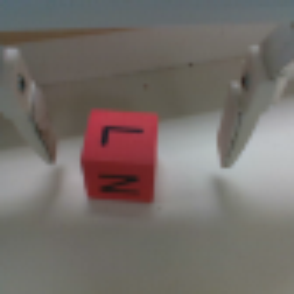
width (the pink block): 3.4 cm.
